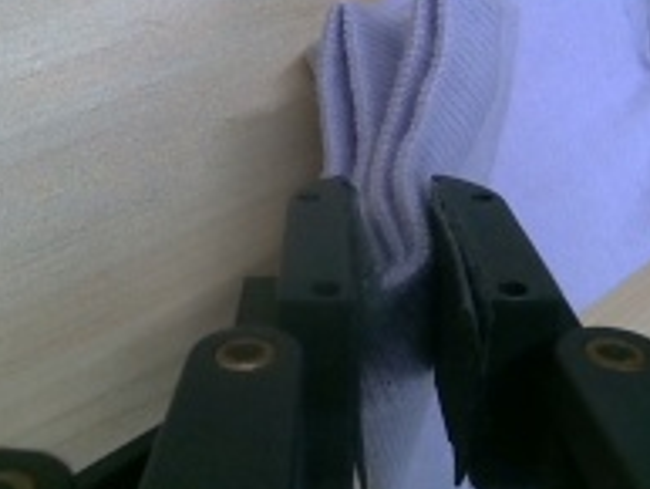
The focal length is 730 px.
Query: I'd like the distance from the camera to the sock at pixel (621, 109). (Unit: cm) Leave out the unit.
Result: 18.7
Query: Would the spot at (267, 355) be farther from the viewpoint than the spot at (490, 227)?
Result: no
Query: How far does the sock at pixel (621, 109) sit from the spot at (102, 234), in cm? Leave out the unit.
Result: 13.3
Query: How far is the spot at (594, 463) from where the picture was taken, in cm? Leave out the unit.
Result: 6.4
Query: depth check: the spot at (102, 234) vs the spot at (584, 257), which is farther
Result: spot at (584, 257)
